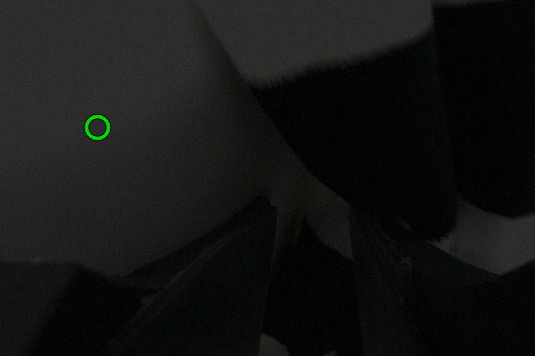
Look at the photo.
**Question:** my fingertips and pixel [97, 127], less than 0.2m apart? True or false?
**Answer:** True

